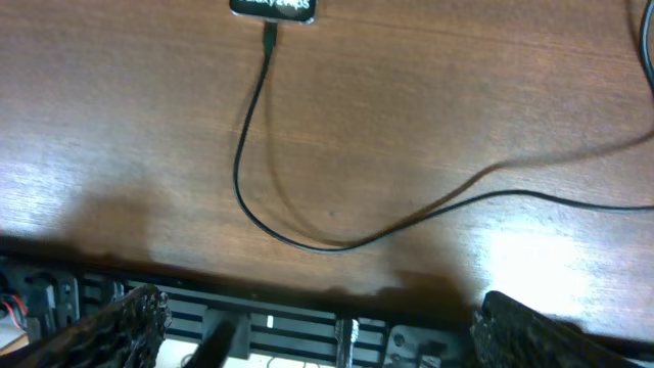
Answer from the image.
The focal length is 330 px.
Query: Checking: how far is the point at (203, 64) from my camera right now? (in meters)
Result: Approx. 0.288 meters
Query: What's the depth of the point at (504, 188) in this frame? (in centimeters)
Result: Approx. 28.9 centimeters
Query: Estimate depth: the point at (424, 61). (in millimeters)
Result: Approx. 272 millimeters
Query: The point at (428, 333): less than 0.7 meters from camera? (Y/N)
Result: Y
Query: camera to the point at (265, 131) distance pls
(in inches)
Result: Approx. 11.7 inches
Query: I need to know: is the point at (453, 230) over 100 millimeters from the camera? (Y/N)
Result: Y
